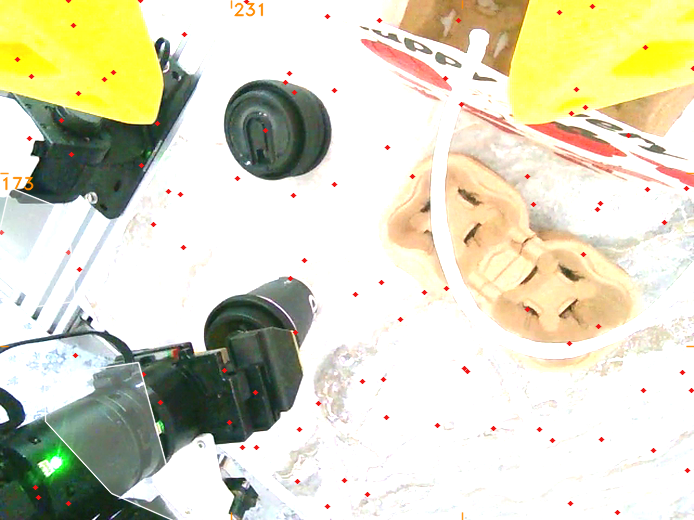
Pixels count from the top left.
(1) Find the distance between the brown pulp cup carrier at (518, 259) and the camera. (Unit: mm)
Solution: Approximately 339 millimetres.
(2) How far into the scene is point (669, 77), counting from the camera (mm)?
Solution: Point (669, 77) sits about 70 millimetres away.
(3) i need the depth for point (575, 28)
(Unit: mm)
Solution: That's 70 millimetres.
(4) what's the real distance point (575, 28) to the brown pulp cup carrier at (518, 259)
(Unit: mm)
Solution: Just about 290 millimetres.
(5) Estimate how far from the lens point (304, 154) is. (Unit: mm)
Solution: Around 385 millimetres.
